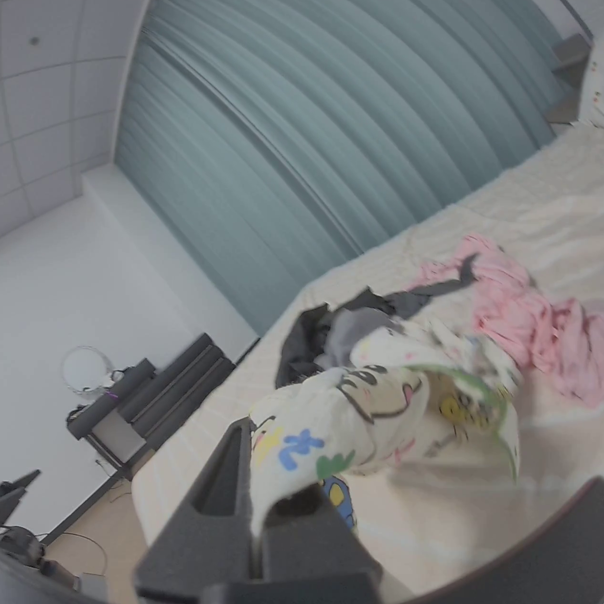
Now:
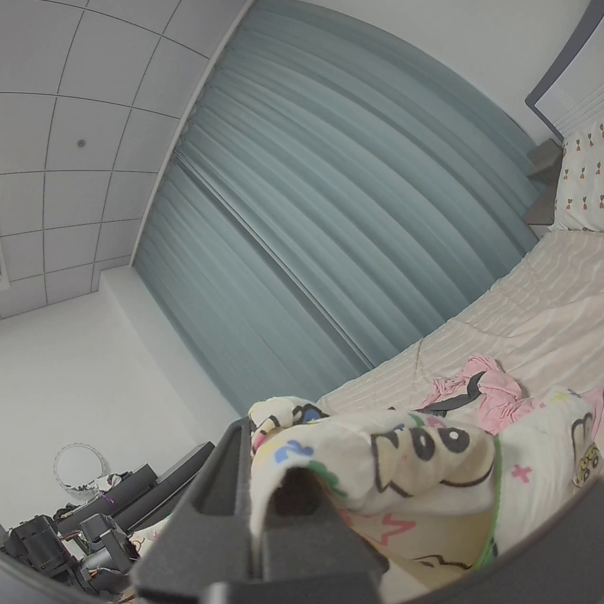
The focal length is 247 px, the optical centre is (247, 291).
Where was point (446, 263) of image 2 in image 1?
[452, 146]
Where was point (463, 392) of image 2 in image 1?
[454, 276]
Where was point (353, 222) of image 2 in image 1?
[347, 91]
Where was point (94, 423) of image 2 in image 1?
[93, 325]
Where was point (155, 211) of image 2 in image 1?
[129, 100]
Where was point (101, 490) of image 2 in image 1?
[105, 387]
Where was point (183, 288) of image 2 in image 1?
[167, 178]
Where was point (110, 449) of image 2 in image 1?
[111, 347]
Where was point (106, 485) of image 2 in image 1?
[110, 381]
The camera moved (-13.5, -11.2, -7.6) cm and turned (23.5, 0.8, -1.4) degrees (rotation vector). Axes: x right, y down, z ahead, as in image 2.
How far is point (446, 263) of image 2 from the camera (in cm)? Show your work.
Same point in image 1: (452, 146)
Lens distortion: too large to triangulate
Depth by eye ≈ 117.8 cm
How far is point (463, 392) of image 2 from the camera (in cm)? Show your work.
Same point in image 1: (454, 276)
Lens distortion: too large to triangulate
Depth by eye ≈ 53.1 cm
